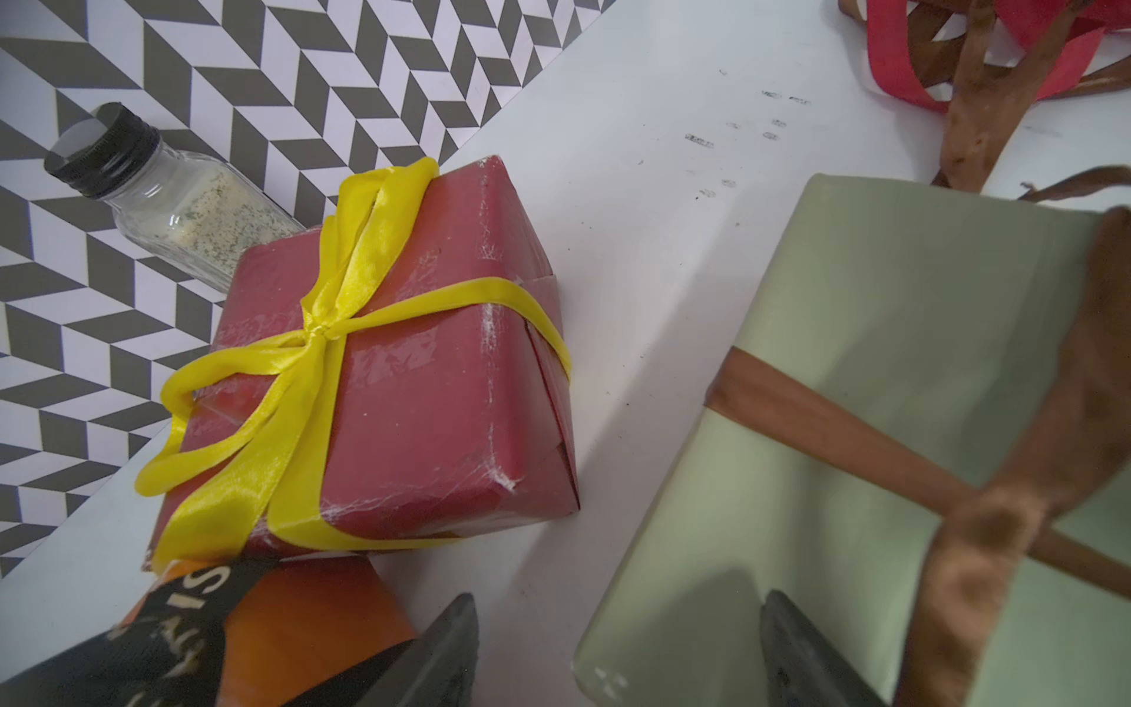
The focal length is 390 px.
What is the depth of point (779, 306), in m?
0.120
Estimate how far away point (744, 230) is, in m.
0.229
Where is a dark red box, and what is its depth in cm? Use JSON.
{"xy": [449, 458], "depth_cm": 11.4}
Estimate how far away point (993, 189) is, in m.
0.195
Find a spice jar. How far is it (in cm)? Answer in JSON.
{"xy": [186, 204], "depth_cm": 22.6}
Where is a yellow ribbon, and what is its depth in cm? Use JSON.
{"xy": [268, 479], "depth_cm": 12.7}
